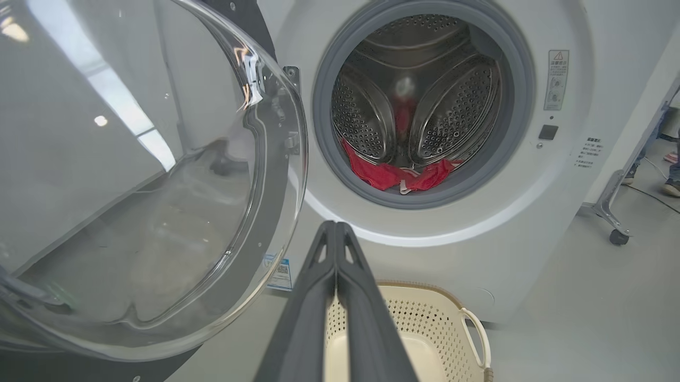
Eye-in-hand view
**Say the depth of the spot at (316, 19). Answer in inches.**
14.1 in.

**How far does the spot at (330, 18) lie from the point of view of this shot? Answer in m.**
Approximately 0.355 m.

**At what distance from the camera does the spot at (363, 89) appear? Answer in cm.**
About 66.3 cm from the camera.

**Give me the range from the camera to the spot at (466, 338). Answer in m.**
0.451 m, roughly.

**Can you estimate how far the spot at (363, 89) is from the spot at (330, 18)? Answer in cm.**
31.9 cm

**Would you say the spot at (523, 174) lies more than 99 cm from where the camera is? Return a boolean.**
false

